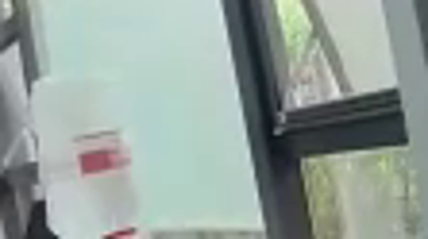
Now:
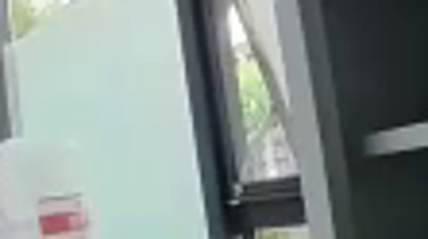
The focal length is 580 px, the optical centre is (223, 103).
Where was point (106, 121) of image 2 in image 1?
[138, 57]
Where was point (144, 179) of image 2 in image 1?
[182, 111]
